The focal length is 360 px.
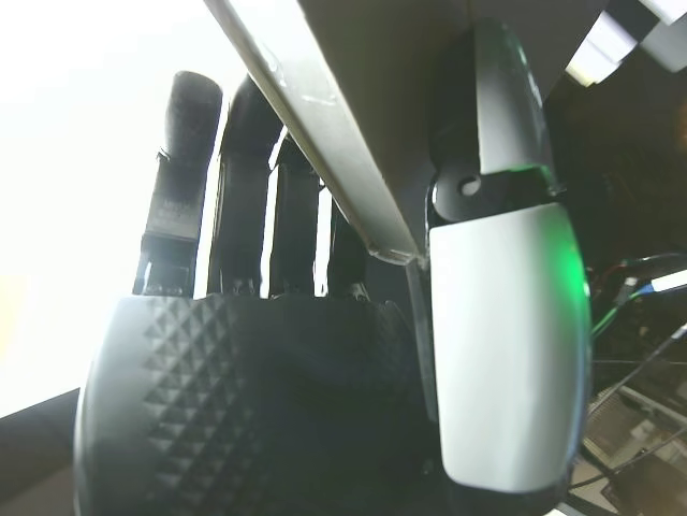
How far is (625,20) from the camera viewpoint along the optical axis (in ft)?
1.19
